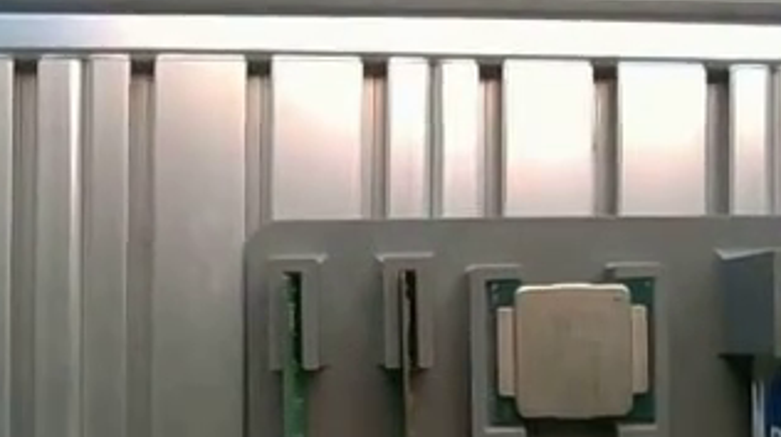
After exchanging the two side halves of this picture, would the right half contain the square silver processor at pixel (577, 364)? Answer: No
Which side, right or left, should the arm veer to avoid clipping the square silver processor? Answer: Left
